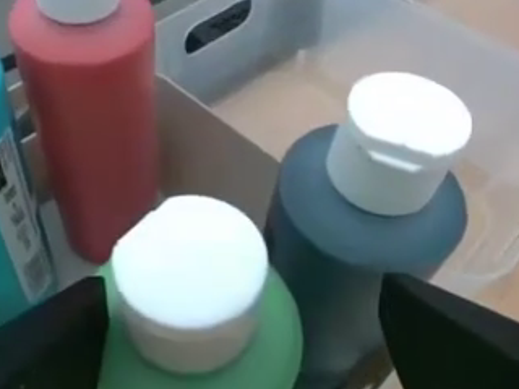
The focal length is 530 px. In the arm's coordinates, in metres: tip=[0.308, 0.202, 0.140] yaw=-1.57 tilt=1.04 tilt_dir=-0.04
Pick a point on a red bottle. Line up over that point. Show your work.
Red bottle: pixel (83, 15)
Spot straight below the gripper: (239, 291)
Gap right in the picture ≈ -0.045 m
Gap up in the picture ≈ 0.096 m
Picture right, in the arm's axes = (cos(yaw), sin(yaw)) = (cos(-1.57), sin(-1.57)) = (0.001, -1.000)
Picture up, in the arm's axes = (-sin(yaw), cos(yaw)) = (1.000, 0.001)
Move = gap right · picture right + gap up · picture up = -0.045 · (0.001, -1.000) + 0.096 · (1.000, 0.001) = (0.096, 0.045) m
New position = tip + move = (0.308, 0.202) + (0.096, 0.045) = (0.404, 0.247) m
Length of the move = √(0.096² + 0.045²) = 0.106 m
Already lined up (within 0.02 m)? 0.106 ≥ 0.02, so no
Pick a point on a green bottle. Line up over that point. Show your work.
Green bottle: pixel (203, 355)
Spot straight below the gripper: (239, 291)
Gap right in the picture ≈ -0.008 m
Gap up in the picture ≈ -0.016 m
Picture right, in the arm's axes = (cos(yaw), sin(yaw)) = (cos(-1.57), sin(-1.57)) = (0.001, -1.000)
Picture up, in the arm's axes = (-sin(yaw), cos(yaw)) = (1.000, 0.001)
Move = gap right · picture right + gap up · picture up = -0.008 · (0.001, -1.000) + (-0.016) · (1.000, 0.001) = (-0.016, 0.008) m
New position = tip + move = (0.308, 0.202) + (-0.016, 0.008) = (0.292, 0.210) m
Length of the move = √((-0.016)² + 0.008²) = 0.018 m
Already lined up (within 0.02 m)? 0.018 < 0.02, so yes
